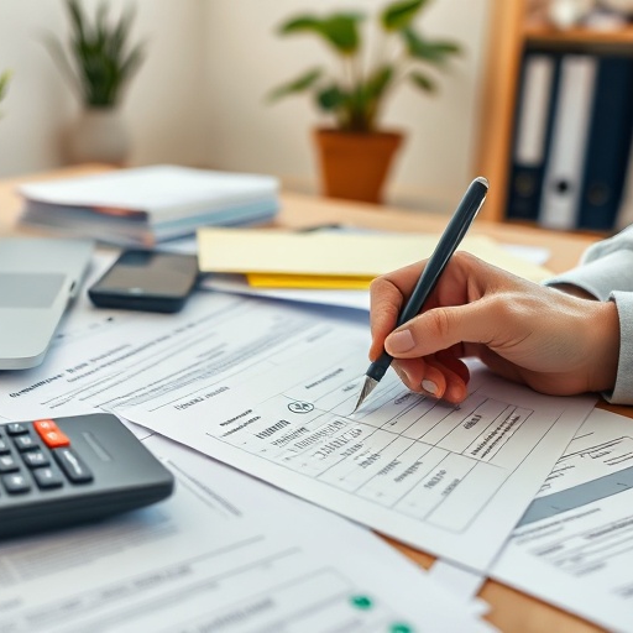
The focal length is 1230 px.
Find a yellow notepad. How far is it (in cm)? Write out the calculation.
Position in the image: (333, 255)
Opposite edges: (199, 255), (548, 272)
Size in pixels = sqrt((548 - 199)^2 + (272 - 255)^2) = 349 px
Real size ≈ 21.5 cm
Depth = focal length * real size / size in pixels = 1230 * 21.5 / 349 = 75.8 cm
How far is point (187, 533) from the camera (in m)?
0.458
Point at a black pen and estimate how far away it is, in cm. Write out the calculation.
Position in the image: (432, 275)
Opposite edges: (352, 413), (484, 178)
Size in pixels = sqrt((484 - 352)^2 + (413 - 178)^2) = 270 px
Real size ≈ 12.6 cm
Depth = focal length * real size / size in pixels = 1230 * 12.6 / 270 = 57.4 cm
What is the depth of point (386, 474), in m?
0.497
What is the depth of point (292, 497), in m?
0.481
